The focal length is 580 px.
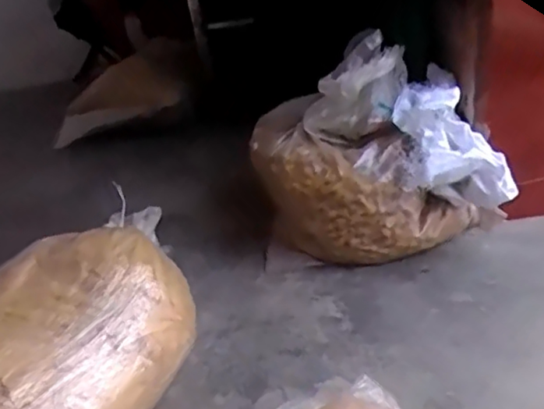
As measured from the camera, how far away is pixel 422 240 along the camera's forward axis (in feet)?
3.95

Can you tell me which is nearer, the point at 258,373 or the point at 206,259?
the point at 258,373

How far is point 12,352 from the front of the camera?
855 mm

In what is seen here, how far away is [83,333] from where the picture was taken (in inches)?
34.80

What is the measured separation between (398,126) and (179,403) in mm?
660

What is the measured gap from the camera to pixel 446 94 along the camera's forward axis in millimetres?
1145

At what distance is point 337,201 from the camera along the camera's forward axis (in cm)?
115.5

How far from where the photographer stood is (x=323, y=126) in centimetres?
122.4

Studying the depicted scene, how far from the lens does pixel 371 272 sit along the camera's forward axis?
4.031ft

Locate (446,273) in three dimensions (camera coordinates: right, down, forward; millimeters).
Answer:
(353, 140, 1179)

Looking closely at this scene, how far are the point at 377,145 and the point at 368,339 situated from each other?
0.38 m

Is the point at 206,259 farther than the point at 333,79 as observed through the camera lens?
Yes

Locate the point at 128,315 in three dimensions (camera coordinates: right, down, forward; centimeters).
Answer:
(-22.8, 17.7, 93.0)

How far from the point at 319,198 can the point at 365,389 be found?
1.375 feet

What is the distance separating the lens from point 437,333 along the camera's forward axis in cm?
103.5

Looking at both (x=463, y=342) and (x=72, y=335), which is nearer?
(x=72, y=335)

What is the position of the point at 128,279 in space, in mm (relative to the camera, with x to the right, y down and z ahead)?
(-237, 124, 966)

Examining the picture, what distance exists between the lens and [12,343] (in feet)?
2.84

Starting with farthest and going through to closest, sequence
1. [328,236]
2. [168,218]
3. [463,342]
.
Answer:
[168,218]
[328,236]
[463,342]

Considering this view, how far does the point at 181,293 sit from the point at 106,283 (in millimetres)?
144

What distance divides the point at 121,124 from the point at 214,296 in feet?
3.13

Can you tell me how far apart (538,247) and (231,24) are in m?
1.45

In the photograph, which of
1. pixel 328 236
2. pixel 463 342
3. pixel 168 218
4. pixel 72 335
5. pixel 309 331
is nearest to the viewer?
pixel 72 335
